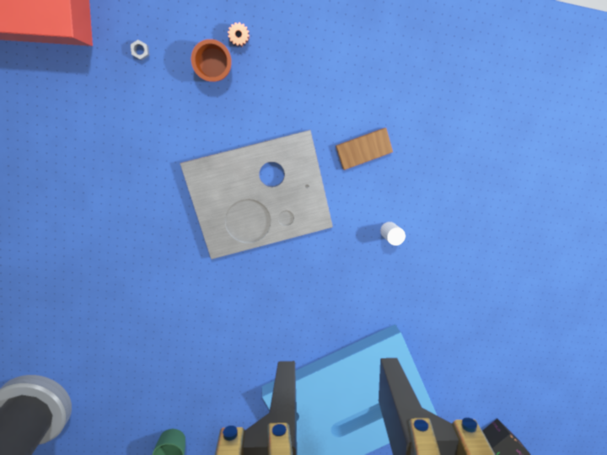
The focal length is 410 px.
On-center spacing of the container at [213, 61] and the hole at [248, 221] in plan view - 176 mm
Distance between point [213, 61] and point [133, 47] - 81 mm
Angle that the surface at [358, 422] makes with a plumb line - 1 degree
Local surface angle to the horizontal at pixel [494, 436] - 90 degrees
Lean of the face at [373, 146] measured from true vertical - 90 degrees
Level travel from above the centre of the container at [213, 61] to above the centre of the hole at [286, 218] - 186 mm
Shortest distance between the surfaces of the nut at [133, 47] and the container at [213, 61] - 47 mm
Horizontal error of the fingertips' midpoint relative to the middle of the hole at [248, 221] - 46 mm
